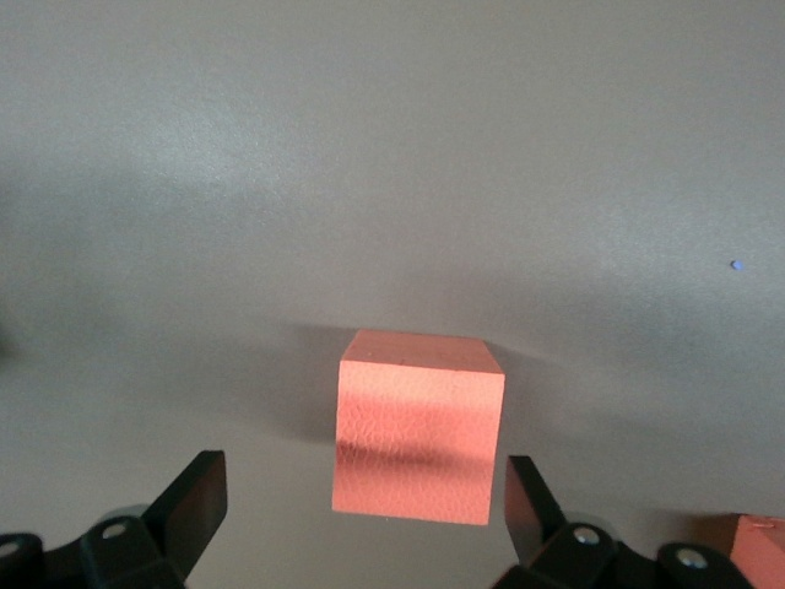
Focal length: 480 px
the orange block at (418, 395) along-axis distance ahead of gripper	0.4 in
the orange block at (418, 395) left/right of gripper	right
